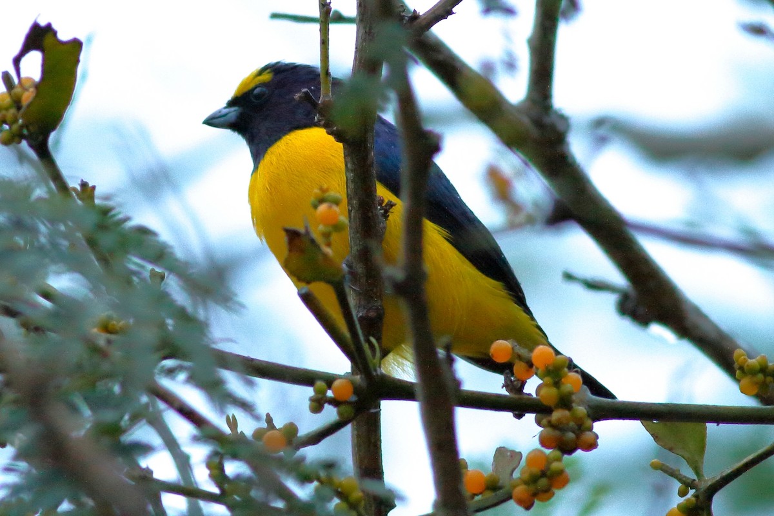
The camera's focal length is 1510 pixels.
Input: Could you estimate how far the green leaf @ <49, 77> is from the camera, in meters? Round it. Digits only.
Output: 0.29
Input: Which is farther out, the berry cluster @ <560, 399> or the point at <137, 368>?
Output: berry cluster @ <560, 399>
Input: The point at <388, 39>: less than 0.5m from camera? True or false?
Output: true
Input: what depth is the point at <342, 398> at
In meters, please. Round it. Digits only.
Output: 0.31
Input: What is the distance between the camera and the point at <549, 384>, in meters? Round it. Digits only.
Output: 0.31
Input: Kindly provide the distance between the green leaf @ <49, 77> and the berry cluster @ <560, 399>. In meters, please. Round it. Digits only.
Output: 0.12
